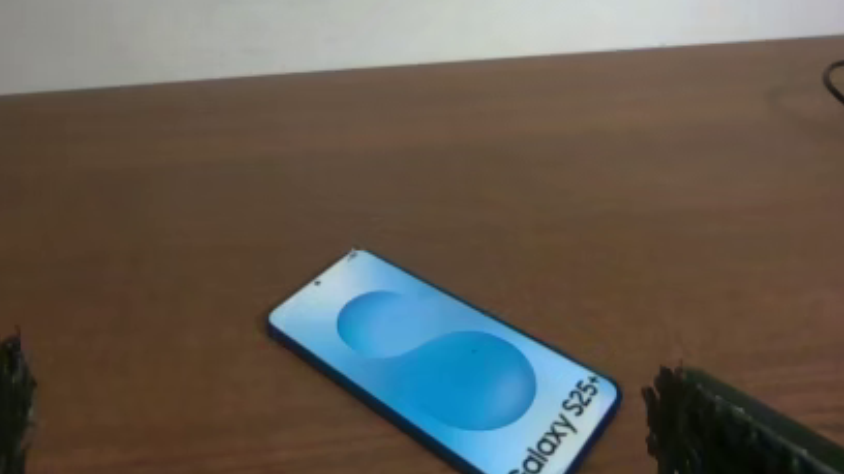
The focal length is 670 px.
Q1. Give an estimate of the overall length of the phone. Use inches. A rough figure will do.
A1. 6 inches.

